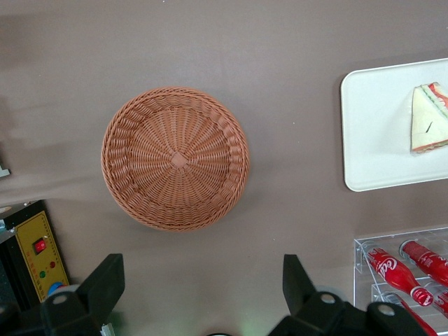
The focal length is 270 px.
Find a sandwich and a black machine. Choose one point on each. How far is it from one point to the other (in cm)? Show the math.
Sandwich: pixel (428, 119), depth ≈ 55.3 cm
Black machine: pixel (31, 245), depth ≈ 53.5 cm
Offset across the image ≈ 84.0 cm
Depth offset = 55.3 - 53.5 = 1.8 cm
Distance = √(offset across the image² + depth offset²) = √(84.0² + 1.8²) = 84.0 cm
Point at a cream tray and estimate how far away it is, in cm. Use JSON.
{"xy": [371, 134], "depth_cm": 60.1}
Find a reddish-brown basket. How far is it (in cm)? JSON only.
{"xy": [176, 158], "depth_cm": 58.1}
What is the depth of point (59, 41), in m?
0.53
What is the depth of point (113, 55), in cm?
54.4
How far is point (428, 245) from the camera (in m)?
0.67
